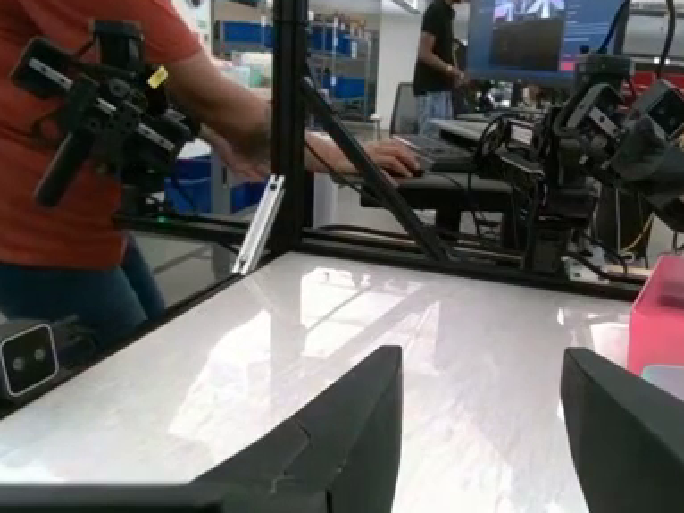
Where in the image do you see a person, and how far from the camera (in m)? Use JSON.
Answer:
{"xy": [11, 109], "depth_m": 0.751}

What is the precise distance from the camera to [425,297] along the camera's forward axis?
2.414 feet

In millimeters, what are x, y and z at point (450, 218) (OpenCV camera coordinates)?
(249, -84, 1295)

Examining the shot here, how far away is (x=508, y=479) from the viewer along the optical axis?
399 millimetres

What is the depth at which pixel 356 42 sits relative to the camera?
4813 millimetres

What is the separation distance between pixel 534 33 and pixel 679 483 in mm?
1408

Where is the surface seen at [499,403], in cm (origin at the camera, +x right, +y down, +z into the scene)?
(14.0, 13.1, 49.9)

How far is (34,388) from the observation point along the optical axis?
18.77 inches

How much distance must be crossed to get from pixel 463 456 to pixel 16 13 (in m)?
0.699

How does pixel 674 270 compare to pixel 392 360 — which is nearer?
pixel 392 360

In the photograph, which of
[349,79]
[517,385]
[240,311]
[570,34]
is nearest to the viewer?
[517,385]

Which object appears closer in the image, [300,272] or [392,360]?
[392,360]

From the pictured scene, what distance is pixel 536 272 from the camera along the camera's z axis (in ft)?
2.568

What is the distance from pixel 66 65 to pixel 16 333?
0.310 metres

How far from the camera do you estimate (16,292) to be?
857 mm

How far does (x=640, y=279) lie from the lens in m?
0.784

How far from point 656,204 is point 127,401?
522mm

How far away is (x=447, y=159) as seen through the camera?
137.0 centimetres
